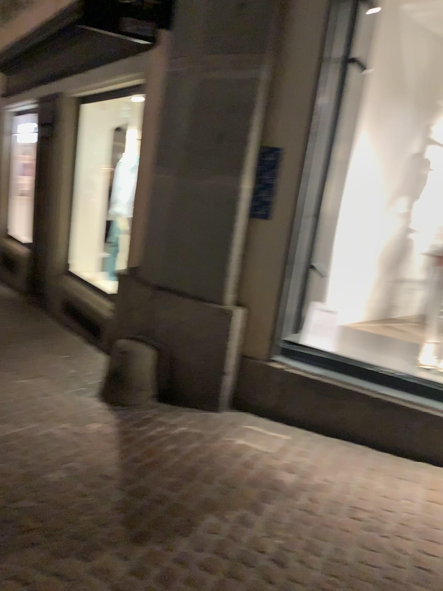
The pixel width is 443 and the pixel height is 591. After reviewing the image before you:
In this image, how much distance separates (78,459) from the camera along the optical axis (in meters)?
2.53

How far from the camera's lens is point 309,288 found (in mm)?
4418

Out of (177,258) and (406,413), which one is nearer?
(406,413)

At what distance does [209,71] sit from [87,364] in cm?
236

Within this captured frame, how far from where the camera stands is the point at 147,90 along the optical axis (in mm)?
3393

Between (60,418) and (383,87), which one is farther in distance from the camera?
(383,87)

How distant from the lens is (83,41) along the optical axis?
11.3 feet

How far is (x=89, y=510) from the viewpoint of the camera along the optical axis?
6.97 feet

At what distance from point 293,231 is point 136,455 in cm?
164

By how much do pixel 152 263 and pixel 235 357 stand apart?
2.88 feet

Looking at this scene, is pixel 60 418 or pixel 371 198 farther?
pixel 371 198

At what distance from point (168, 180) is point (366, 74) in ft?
6.90

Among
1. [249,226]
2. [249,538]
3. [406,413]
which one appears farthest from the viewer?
[249,226]

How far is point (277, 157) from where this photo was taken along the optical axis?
307 centimetres

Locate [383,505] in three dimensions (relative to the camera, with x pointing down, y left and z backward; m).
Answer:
(1.04, -0.78, -2.35)

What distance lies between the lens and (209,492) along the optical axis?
2.35 m

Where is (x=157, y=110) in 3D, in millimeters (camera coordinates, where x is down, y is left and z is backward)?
(-1204, 431, -3307)

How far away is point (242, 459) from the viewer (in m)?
2.66

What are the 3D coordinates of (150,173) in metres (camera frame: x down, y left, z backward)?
(-0.79, 0.48, -3.33)

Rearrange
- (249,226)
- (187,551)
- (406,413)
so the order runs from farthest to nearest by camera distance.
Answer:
(249,226), (406,413), (187,551)

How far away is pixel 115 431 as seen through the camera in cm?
286

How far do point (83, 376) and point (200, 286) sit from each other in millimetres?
1170

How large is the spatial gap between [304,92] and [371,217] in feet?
6.15
